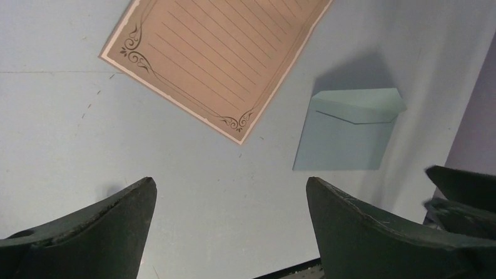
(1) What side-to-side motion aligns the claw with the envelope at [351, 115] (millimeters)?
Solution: right 193 mm
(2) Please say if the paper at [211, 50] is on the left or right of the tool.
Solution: left
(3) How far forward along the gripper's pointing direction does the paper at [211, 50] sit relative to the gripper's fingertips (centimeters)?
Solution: 18.9 cm
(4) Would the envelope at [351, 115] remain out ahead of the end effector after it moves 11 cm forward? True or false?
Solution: true
